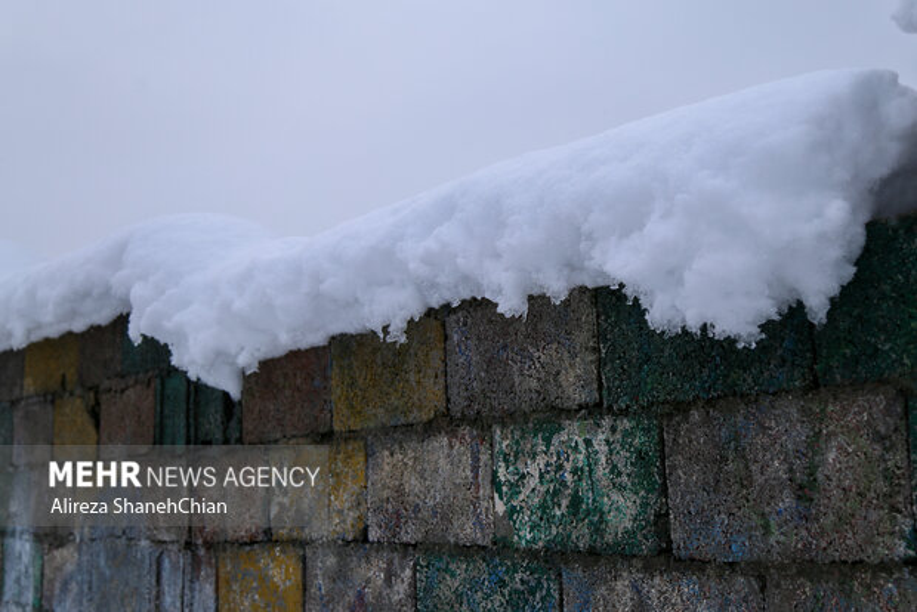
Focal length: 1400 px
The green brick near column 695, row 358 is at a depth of 1.93 metres.
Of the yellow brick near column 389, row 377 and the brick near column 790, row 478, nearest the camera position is the brick.
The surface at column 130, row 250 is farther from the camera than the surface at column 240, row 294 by 0.41 metres.
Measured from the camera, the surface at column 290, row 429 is 2.60 metres away.
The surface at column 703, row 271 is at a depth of 1.75 metres.
